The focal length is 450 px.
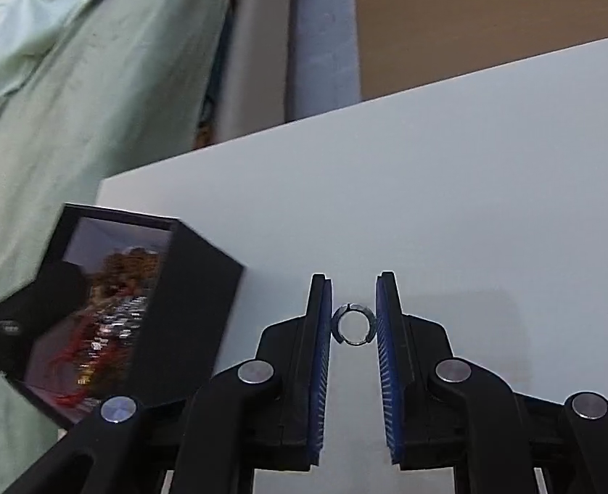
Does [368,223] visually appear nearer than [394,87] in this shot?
Yes

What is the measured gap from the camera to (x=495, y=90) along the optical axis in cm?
21.8

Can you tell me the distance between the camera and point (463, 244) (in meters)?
0.198

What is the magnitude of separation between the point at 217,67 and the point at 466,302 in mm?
564

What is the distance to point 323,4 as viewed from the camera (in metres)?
1.052

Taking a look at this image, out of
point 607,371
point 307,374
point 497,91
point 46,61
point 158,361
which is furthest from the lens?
point 46,61

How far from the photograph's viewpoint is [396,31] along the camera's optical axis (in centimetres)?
89.9

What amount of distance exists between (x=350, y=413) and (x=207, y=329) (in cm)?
8.2

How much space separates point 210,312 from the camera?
223mm

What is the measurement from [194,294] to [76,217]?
0.104 m

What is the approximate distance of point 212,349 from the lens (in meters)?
0.227

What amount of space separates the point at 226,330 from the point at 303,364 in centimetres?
16.1

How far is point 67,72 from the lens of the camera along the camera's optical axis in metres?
0.498

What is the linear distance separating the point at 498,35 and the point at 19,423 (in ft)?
3.218

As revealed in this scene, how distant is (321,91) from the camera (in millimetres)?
922

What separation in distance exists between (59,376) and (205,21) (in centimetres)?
50.1

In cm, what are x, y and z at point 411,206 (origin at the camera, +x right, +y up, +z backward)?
(5.3, 2.0, -21.8)

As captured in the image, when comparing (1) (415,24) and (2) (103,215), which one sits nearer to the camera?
(2) (103,215)

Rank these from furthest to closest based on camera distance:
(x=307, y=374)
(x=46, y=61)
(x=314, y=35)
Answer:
1. (x=314, y=35)
2. (x=46, y=61)
3. (x=307, y=374)

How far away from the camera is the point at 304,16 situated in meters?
1.063

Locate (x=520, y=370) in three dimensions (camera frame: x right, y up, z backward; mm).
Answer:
(88, -55, -166)

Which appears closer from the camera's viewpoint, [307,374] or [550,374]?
[307,374]

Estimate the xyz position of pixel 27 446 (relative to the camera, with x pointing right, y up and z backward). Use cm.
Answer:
(-21.6, -16.3, -27.4)
